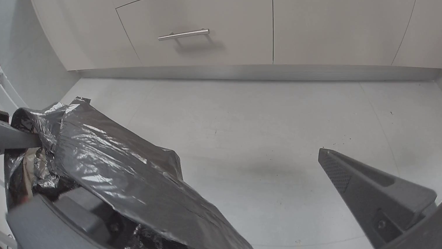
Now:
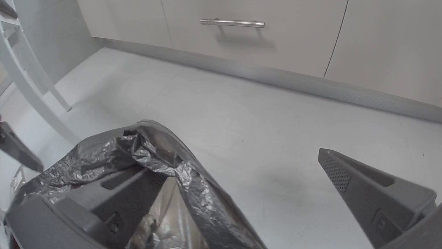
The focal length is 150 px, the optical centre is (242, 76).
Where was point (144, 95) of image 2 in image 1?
[126, 114]
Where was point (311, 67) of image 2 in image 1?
[259, 57]
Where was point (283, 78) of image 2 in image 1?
[243, 71]
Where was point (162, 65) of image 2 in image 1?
[137, 84]
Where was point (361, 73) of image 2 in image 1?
[304, 52]
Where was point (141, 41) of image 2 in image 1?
[113, 65]
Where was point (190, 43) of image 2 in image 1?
[156, 59]
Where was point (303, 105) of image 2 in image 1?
[265, 91]
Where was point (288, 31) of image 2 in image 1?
[231, 32]
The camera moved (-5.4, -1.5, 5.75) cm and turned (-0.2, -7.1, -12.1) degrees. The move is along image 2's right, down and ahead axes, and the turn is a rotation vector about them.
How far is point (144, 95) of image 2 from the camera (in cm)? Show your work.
Match in image 1: (126, 114)
Lens distortion: too large to triangulate
Depth by eye: about 44.6 cm
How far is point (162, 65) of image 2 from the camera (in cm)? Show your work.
Match in image 1: (137, 84)
Lens distortion: too large to triangulate
Depth by eye: about 57.9 cm
